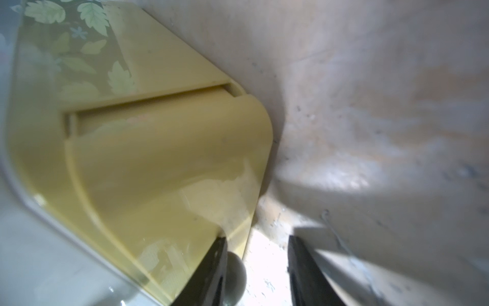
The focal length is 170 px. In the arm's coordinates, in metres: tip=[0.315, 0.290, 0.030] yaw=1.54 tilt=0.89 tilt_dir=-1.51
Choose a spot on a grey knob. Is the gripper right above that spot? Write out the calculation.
Grey knob: at (235, 275)
Spot straight below the gripper: (278, 226)
Error right in the image ≈ -0.001 m
Error up in the image ≈ -0.016 m
Image right, in the arm's axes = (cos(yaw), sin(yaw)) = (cos(1.54), sin(1.54)) = (0.031, 1.000)
Image up, in the arm's axes = (-sin(yaw), cos(yaw)) = (-1.000, 0.031)
Move = error right × image right + error up × image up = -0.001 × (0.031, 1.000) + (-0.016) × (-1.000, 0.031) = (0.016, -0.001) m
Target = tip + move = (0.315, 0.290) + (0.016, -0.001) = (0.331, 0.289) m
Distance to move = √(0.016² + (-0.001)²) = 0.016 m
Lined up (within 0.02 m)? 0.016 < 0.02, so yes
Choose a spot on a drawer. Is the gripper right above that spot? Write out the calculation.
Drawer: at (159, 159)
Spot straight below the gripper: (278, 226)
Error right in the image ≈ -0.006 m
Error up in the image ≈ 0.064 m
Image right, in the arm's axes = (cos(yaw), sin(yaw)) = (cos(1.54), sin(1.54)) = (0.031, 1.000)
Image up, in the arm's axes = (-sin(yaw), cos(yaw)) = (-1.000, 0.031)
Move = error right × image right + error up × image up = -0.006 × (0.031, 1.000) + 0.064 × (-1.000, 0.031) = (-0.064, -0.004) m
Target = tip + move = (0.315, 0.290) + (-0.064, -0.004) = (0.251, 0.286) m
Distance to move = √((-0.064)² + (-0.004)²) = 0.064 m
Lined up (within 0.02 m)? 0.064 ≥ 0.02, so no
